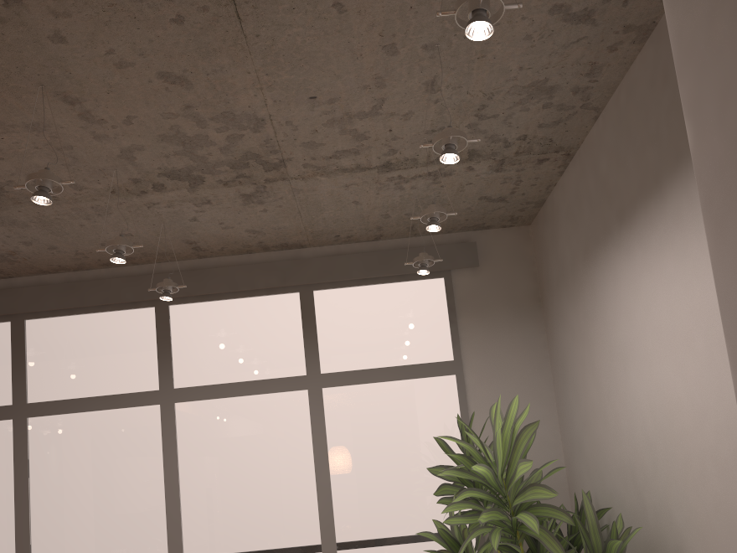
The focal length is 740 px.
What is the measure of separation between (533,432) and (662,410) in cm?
56

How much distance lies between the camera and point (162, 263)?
17.3 ft

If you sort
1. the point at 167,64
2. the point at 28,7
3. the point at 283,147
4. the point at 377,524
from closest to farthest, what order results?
the point at 28,7
the point at 167,64
the point at 283,147
the point at 377,524

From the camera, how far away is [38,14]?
2510 millimetres

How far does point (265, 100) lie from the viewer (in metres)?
3.21

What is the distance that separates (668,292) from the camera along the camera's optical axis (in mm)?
3020

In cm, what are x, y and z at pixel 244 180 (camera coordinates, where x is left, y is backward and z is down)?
(66, -401, -51)

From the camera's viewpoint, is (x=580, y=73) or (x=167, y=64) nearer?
(x=167, y=64)

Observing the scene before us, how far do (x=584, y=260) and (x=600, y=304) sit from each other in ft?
1.02

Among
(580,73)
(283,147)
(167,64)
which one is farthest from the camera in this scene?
(283,147)

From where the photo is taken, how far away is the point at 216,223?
15.1ft

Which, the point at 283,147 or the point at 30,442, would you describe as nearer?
the point at 283,147

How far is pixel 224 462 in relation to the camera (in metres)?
4.90

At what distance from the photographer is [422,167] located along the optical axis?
4096 mm

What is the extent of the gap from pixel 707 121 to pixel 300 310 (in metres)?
4.19

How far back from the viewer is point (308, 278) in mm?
5174

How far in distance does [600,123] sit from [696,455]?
65.6 inches

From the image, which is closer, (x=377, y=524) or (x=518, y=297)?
(x=377, y=524)

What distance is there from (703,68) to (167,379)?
14.7ft

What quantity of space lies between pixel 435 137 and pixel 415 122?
0.79 metres

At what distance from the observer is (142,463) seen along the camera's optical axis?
491 centimetres

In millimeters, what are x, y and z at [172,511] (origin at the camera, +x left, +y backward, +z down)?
(1311, -4818, 1570)

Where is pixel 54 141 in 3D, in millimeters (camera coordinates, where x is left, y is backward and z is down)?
(1403, -3361, -601)
